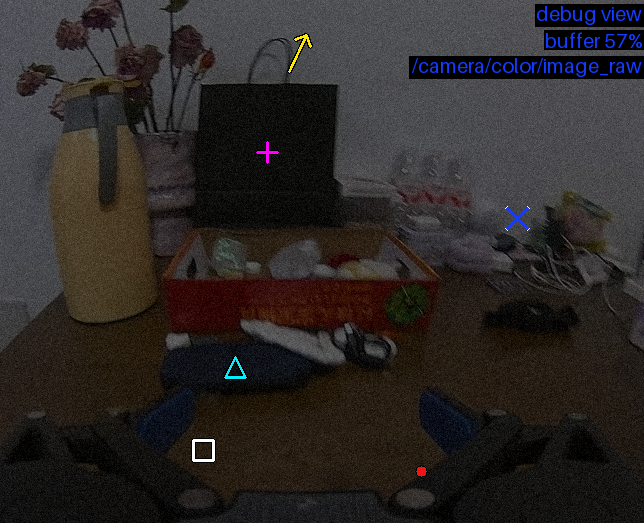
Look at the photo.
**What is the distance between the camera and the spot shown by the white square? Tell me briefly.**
About 24.8 centimetres.

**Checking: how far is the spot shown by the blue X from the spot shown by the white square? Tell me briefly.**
roughly 85.2 centimetres

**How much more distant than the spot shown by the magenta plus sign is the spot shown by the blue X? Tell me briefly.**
Roughly 19.5 centimetres farther from the camera.

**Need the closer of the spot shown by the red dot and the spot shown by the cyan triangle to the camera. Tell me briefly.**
the spot shown by the red dot

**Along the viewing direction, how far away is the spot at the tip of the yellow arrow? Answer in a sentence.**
Its depth is about 65.2 centimetres.

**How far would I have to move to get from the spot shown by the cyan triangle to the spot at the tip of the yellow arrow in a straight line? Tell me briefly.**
Roughly 65.3 centimetres.

